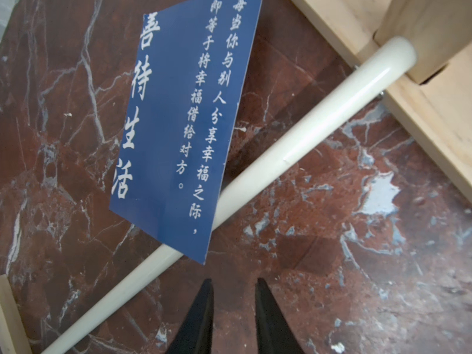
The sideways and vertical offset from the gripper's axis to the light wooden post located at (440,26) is 0.060 meters to the right and 0.098 meters up.
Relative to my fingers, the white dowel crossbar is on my right.
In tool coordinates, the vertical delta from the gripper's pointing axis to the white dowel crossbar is 0.091 meters up.
